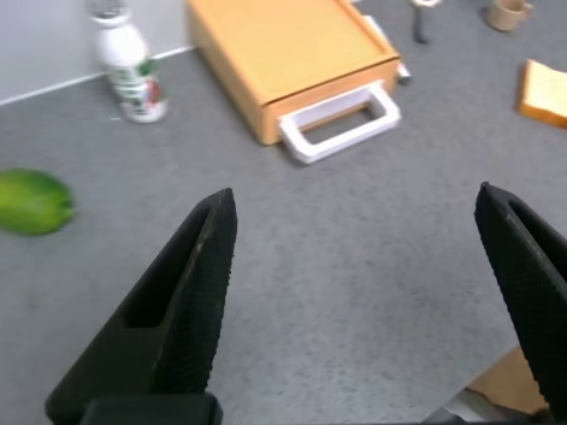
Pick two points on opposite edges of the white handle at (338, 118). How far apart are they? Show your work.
Real size ≈ 6.5 cm
Edge pixels: (330, 97), (349, 146)
Size in pixels = √((349 − 330)² + (146 − 97)²) = 53 px
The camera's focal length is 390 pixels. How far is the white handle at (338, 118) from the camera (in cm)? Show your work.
Depth = focal length × real size / size in pixels = 390 × 6.5 / 53 = 47.8 cm
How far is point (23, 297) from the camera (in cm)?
37.2
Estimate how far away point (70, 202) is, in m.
0.394
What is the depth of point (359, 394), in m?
0.371
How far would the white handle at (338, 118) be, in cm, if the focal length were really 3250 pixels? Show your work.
Depth = focal length × real size / size in pixels = 3250 × 6.5 / 53 = 398.6 cm
